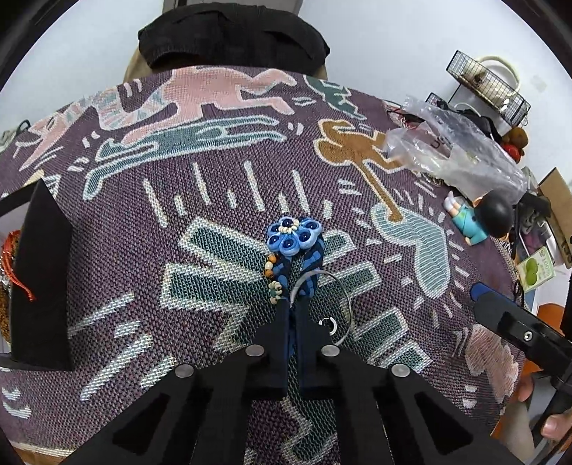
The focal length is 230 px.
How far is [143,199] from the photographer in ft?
0.517

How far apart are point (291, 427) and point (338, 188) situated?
0.673 ft

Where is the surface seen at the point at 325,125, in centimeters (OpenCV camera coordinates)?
(5.5, -15.1, 29.1)

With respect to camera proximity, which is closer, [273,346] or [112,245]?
[273,346]

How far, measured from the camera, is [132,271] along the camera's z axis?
0.125 metres

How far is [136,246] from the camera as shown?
13.6cm

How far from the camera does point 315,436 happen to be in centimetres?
9.3

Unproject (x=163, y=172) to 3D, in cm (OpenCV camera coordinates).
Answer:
(-11.0, -5.5, 17.8)

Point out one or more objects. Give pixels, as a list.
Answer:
- blue flower-shaped braided bracelet (294, 245)
- thin silver hoop (339, 303)
- black jewelry box (33, 281)
- black cushion (228, 38)

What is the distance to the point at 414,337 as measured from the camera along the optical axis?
145mm

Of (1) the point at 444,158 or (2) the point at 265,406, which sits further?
(1) the point at 444,158

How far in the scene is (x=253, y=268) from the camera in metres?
0.150

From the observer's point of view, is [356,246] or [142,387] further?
[356,246]

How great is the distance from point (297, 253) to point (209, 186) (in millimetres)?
95

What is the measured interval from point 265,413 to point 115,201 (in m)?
0.192

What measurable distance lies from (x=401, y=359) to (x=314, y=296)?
84 millimetres

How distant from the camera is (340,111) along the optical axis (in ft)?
1.099

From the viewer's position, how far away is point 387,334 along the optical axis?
144mm
